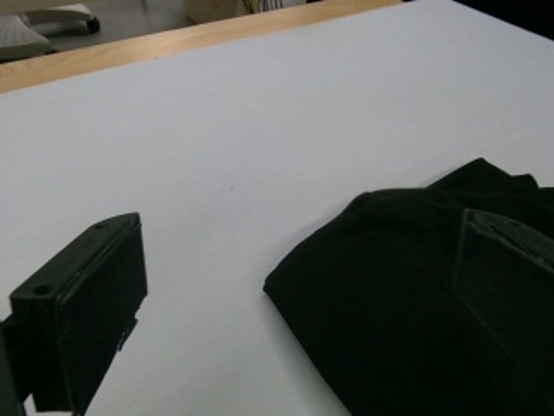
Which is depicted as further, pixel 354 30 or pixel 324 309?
pixel 354 30

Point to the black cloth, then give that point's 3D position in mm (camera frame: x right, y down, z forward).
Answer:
[386, 286], at (49, 35, 169)

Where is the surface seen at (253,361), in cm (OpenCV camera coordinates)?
(-1.0, 6.2, 15.1)

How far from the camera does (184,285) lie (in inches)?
6.77

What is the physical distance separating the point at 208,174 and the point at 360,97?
0.490 ft

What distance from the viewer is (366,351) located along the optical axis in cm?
15.2

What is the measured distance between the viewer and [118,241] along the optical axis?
81mm

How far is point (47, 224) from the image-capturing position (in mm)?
188

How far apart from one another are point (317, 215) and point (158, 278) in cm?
9.1

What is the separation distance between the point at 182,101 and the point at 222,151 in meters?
0.068

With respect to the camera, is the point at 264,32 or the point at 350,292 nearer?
the point at 350,292

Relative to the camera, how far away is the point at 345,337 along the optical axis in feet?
0.511

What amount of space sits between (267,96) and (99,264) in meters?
0.243

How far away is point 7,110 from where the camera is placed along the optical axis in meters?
0.253

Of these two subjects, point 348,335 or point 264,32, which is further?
point 264,32

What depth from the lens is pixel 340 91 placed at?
12.16 inches

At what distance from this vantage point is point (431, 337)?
0.508 feet

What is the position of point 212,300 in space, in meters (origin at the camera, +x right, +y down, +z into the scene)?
(-0.029, 0.042, 0.168)
